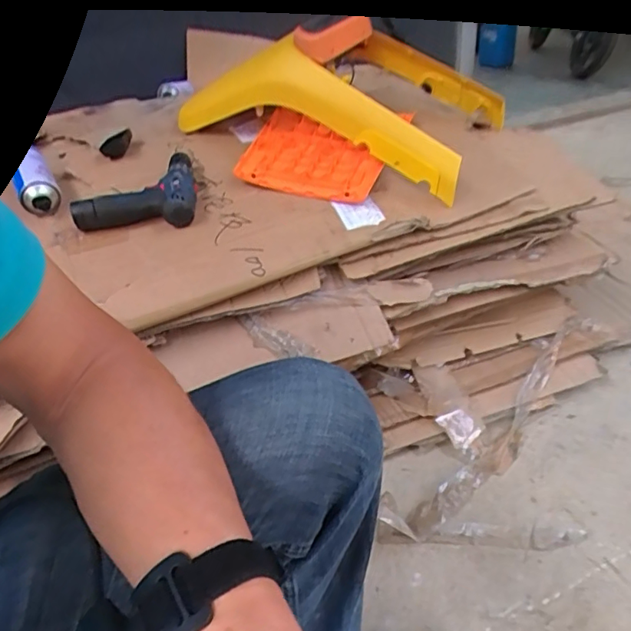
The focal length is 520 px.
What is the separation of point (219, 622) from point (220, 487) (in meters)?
0.067

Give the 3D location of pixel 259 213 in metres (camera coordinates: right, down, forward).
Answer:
(-0.093, -0.168, 0.861)

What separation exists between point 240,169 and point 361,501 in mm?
689

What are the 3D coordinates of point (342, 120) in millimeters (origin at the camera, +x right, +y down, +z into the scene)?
(46, -331, 893)

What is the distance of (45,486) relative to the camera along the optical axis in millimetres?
346

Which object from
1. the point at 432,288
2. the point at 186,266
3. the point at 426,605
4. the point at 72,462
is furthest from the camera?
the point at 432,288

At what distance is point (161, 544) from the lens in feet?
0.808

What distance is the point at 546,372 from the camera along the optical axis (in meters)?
0.937

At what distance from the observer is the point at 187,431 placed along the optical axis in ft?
0.958

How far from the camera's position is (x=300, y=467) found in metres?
0.320

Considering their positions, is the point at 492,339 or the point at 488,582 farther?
the point at 492,339

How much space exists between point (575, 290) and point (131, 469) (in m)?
1.086

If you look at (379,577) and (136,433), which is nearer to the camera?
(136,433)

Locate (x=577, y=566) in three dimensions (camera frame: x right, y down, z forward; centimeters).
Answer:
(35.3, 33.8, 70.5)

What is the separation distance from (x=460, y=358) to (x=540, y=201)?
0.306m

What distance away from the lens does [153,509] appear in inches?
10.00

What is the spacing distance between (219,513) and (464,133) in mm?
1002

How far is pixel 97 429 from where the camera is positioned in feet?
0.931

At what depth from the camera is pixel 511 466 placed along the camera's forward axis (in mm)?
848

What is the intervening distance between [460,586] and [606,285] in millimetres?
751

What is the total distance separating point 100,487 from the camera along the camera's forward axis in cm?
27.3

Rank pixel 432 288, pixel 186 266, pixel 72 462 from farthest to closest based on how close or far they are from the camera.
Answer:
pixel 432 288 > pixel 186 266 > pixel 72 462

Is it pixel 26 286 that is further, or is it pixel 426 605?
pixel 426 605
